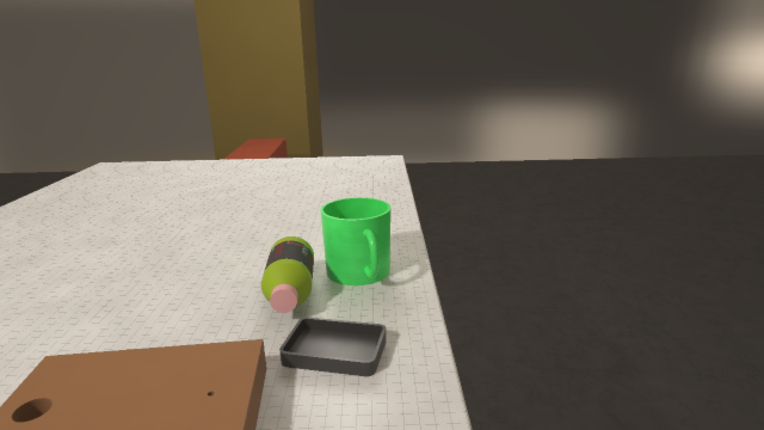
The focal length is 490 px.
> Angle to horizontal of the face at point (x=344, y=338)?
Around 1°.
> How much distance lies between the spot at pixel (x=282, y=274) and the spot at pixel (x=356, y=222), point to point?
Around 0.112 metres.
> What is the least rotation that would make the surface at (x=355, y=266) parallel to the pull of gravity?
Around 2°.
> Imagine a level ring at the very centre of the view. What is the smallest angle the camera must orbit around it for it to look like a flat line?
Around 20°.
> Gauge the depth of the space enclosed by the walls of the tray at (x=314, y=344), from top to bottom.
Around 0.013 metres.
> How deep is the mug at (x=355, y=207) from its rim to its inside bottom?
Around 0.089 metres.
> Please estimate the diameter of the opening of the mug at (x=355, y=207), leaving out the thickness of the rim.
Around 0.087 metres.
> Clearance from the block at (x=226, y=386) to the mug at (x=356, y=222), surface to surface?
Around 0.172 metres.
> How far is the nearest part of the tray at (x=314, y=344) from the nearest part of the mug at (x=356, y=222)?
Around 0.085 metres.
